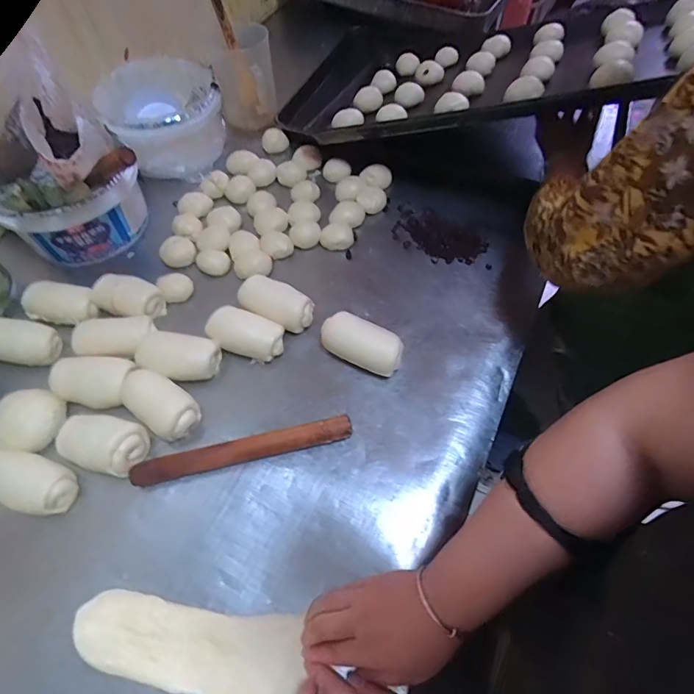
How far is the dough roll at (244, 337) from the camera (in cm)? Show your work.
Edge pixels: (206, 321), (283, 347)
Actual size ≈ 10.7 cm
Size in pixels = √((283 − 206)² + (347 − 321)²) = 81 px
Focal length ≈ 450 px
Distance = focal length × actual size ÷ size in pixels = 450 × 10.7 ÷ 81 = 59.4 cm
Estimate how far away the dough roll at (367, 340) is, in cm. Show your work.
Edge pixels: (322, 325), (401, 361)
Actual size ≈ 11.1 cm
Size in pixels = √((401 − 322)² + (361 − 325)²) = 87 px
Distance = focal length × actual size ÷ size in pixels = 450 × 11.1 ÷ 87 = 57.4 cm
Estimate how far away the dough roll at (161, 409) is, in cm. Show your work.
Edge pixels: (128, 373), (190, 431)
Actual size ≈ 10.1 cm
Size in pixels = √((190 − 128)² + (431 − 373)²) = 85 px
Distance = focal length × actual size ÷ size in pixels = 450 × 10.1 ÷ 85 = 53.5 cm
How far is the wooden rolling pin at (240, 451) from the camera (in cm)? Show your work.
Edge pixels: (128, 478), (351, 424)
Actual size ≈ 25.7 cm
Size in pixels = √((351 − 128)² + (478 − 424)²) = 229 px
Distance = focal length × actual size ÷ size in pixels = 450 × 25.7 ÷ 229 = 50.5 cm
